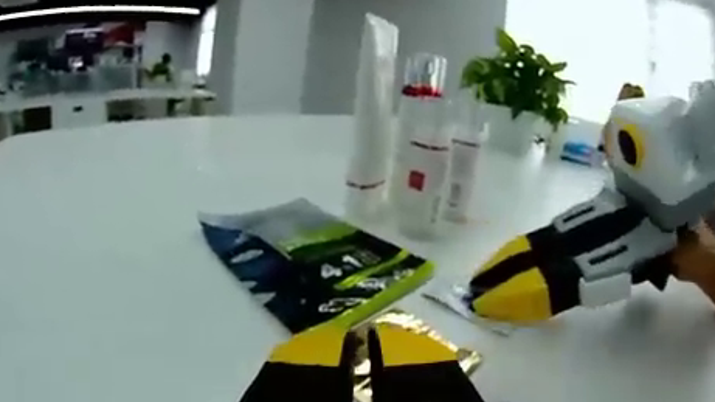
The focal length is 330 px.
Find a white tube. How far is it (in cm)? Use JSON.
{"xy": [366, 177], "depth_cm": 30.2}
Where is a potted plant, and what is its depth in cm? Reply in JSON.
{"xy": [521, 87], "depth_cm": 85.9}
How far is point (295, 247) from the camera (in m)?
0.24
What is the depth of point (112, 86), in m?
2.35
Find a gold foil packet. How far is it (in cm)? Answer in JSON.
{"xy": [394, 317], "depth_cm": 17.8}
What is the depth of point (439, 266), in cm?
24.1
